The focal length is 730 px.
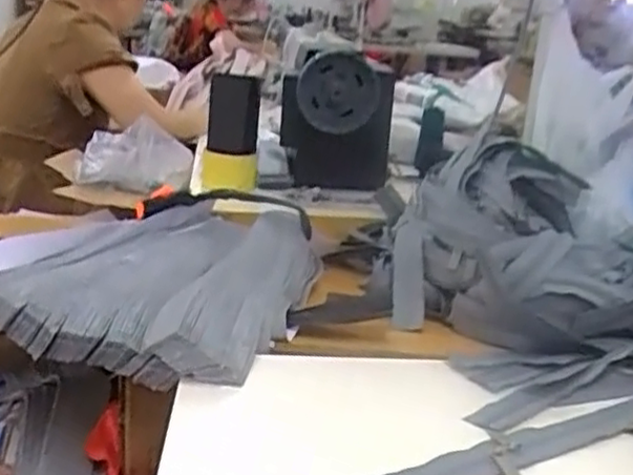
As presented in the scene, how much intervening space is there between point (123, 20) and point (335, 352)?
98.2cm

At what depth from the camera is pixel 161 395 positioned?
0.62 m

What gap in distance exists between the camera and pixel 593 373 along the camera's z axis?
61.6 centimetres

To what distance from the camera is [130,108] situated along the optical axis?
1.25 meters

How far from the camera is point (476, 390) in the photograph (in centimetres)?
58.7

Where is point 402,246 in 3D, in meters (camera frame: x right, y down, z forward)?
(0.093, 0.010, 0.785)

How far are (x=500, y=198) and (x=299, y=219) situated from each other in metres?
0.23

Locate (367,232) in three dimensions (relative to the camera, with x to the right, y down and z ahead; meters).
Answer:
(0.067, -0.006, 0.945)

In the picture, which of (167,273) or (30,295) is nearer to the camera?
(30,295)

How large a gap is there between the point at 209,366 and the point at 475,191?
34.2 centimetres

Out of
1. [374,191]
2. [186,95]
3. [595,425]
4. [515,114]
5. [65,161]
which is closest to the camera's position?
[595,425]

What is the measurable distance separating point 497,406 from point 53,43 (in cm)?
109.2

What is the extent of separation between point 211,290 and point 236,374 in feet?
0.28

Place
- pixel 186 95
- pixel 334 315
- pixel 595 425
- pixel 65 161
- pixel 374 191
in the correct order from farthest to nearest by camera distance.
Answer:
pixel 186 95, pixel 65 161, pixel 374 191, pixel 334 315, pixel 595 425

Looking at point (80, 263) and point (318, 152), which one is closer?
point (80, 263)

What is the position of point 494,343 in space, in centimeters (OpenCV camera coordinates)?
(17.0, 10.1, 69.2)

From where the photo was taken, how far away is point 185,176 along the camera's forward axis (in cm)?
115.3

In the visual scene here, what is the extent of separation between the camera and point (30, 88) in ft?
4.78

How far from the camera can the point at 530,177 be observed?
0.83 meters

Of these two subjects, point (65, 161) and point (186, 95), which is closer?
point (65, 161)

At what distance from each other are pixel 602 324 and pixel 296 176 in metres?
0.54

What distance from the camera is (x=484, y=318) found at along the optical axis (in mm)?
699

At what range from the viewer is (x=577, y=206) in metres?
0.92
